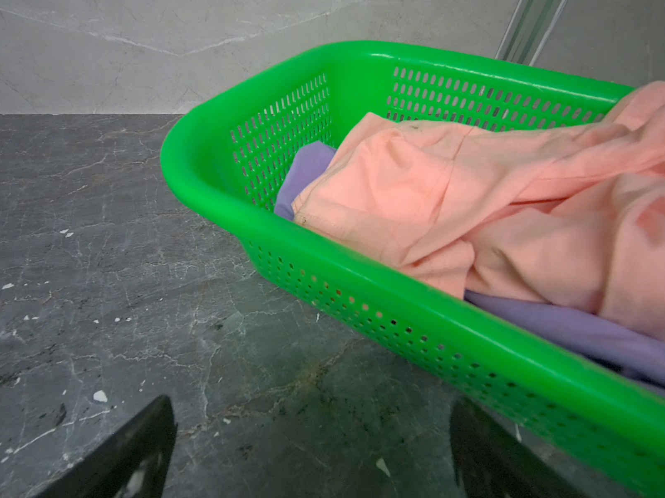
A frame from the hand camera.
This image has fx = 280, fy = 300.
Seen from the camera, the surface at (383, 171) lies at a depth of 20.6 cm.
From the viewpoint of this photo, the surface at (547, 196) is 17.3 cm away.
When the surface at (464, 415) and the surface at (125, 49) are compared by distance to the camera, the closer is the surface at (464, 415).
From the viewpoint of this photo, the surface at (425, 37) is 37.7 cm away.
